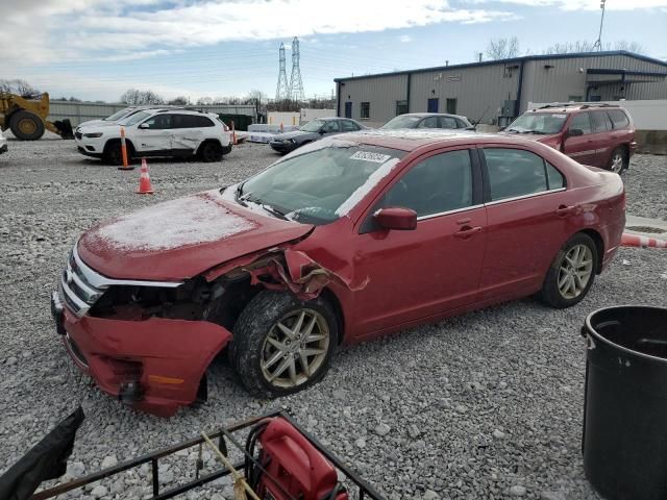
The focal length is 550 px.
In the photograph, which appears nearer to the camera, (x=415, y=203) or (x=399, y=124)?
(x=415, y=203)

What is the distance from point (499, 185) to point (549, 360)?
1.35m

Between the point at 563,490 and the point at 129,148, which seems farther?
the point at 129,148

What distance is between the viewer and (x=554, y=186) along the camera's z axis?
4664 millimetres

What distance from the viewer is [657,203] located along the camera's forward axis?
10711 mm

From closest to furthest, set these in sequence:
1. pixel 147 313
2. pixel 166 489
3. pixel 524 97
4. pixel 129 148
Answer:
pixel 166 489 < pixel 147 313 < pixel 129 148 < pixel 524 97

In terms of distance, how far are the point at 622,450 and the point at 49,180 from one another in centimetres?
1237

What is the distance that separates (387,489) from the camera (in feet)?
8.63

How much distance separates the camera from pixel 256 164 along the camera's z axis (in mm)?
16312

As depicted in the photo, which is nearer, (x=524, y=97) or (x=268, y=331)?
(x=268, y=331)

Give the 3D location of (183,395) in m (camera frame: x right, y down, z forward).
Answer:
(-0.79, 0.77, 2.93)

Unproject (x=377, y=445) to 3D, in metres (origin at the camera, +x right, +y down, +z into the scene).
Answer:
(0.24, 1.04, 2.95)

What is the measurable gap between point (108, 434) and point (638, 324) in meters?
2.76

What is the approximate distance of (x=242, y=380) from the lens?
3.19m

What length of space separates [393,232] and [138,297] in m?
1.61

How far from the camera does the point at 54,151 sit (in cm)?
1847

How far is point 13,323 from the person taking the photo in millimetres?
4332

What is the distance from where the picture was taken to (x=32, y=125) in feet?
73.4

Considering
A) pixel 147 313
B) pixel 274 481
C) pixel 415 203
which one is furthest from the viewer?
pixel 415 203

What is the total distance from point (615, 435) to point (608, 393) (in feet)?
0.66

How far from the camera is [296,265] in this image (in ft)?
10.1

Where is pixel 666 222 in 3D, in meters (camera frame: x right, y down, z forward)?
(5.49, -0.46, 9.15)

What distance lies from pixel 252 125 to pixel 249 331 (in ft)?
85.8
